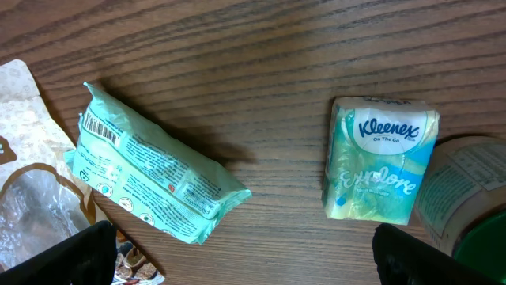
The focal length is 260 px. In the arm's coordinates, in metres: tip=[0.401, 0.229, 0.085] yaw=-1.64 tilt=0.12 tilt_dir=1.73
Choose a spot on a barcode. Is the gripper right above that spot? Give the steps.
Barcode: pixel (93, 125)
Spot straight below the gripper: (267, 135)
Gap right in the picture ≈ -0.109 m
Gap up in the picture ≈ 0.009 m
Picture right, in the arm's axes = (cos(yaw), sin(yaw)) = (cos(-1.64), sin(-1.64)) = (-0.069, -0.998)
Picture up, in the arm's axes = (-sin(yaw), cos(yaw)) = (0.998, -0.069)
Move = gap right × picture right + gap up × picture up = -0.109 × (-0.069, -0.998) + 0.009 × (0.998, -0.069) = (0.017, 0.108) m
New position = tip + move = (0.401, 0.229) + (0.017, 0.108) = (0.418, 0.337) m
Length of the move = √(0.017² + 0.108²) = 0.109 m
Lined up (within 0.02 m)? 0.109 ≥ 0.02, so no
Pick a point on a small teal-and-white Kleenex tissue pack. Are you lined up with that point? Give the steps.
Small teal-and-white Kleenex tissue pack: pixel (383, 129)
Spot straight below the gripper: (267, 135)
Gap right in the picture ≈ 0.063 m
Gap up in the picture ≈ 0.020 m
Picture right, in the arm's axes = (cos(yaw), sin(yaw)) = (cos(-1.64), sin(-1.64)) = (-0.069, -0.998)
Picture up, in the arm's axes = (-sin(yaw), cos(yaw)) = (0.998, -0.069)
Move = gap right × picture right + gap up × picture up = 0.063 × (-0.069, -0.998) + 0.020 × (0.998, -0.069) = (0.016, -0.064) m
New position = tip + move = (0.401, 0.229) + (0.016, -0.064) = (0.417, 0.165) m
Length of the move = √(0.016² + (-0.064)²) = 0.066 m
Lined up (within 0.02 m)? 0.066 ≥ 0.02, so no
